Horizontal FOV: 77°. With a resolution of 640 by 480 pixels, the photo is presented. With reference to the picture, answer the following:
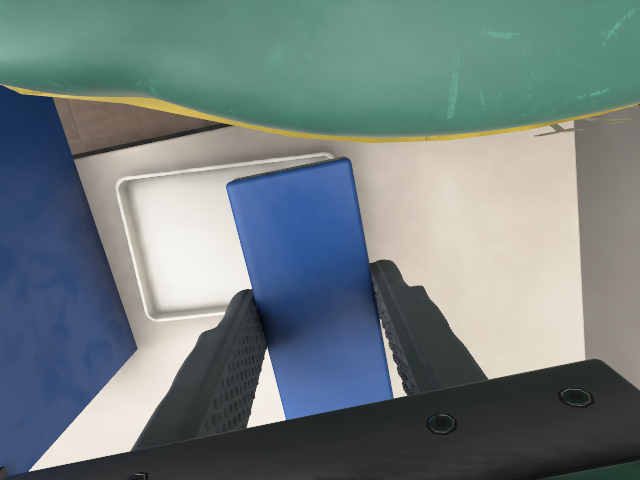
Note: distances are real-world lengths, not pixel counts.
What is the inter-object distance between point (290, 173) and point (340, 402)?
0.338 ft

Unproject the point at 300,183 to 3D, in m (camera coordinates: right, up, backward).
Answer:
(-0.008, 0.022, -0.156)

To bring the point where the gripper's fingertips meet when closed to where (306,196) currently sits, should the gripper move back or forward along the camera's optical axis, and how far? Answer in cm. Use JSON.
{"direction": "back", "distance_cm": 2.6}

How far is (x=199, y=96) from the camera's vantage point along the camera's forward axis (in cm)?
13.9

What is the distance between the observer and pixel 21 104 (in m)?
0.277

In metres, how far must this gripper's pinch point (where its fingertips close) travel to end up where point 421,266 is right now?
0.179

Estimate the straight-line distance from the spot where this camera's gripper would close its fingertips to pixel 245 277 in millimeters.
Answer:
169

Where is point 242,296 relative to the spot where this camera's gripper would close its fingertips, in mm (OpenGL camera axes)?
(-32, 3, 11)

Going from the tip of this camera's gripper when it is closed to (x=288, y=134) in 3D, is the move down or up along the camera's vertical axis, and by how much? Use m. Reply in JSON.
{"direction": "up", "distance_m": 0.071}

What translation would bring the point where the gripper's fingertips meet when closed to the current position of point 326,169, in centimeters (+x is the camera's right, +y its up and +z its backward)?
(0.3, 5.4, 2.9)

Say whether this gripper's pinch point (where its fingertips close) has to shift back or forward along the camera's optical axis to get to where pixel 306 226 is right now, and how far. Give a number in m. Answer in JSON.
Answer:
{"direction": "back", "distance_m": 0.023}

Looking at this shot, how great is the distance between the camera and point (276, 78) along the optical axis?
0.434 ft

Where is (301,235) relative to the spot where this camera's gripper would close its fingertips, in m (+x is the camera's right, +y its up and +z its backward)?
(-0.007, 0.029, 0.022)

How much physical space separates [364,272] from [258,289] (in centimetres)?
4.4

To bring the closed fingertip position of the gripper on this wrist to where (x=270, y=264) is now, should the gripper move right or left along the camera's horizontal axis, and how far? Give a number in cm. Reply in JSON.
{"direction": "left", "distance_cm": 1.9}

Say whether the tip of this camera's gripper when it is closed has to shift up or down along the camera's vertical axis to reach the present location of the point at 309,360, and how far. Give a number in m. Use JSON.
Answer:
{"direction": "down", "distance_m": 0.025}

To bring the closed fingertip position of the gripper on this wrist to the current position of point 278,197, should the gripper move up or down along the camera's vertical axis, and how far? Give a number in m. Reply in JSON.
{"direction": "up", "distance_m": 0.043}

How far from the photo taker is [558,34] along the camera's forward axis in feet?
0.416

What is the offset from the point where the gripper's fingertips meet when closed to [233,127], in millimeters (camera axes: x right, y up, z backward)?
(-66, 114, -131)
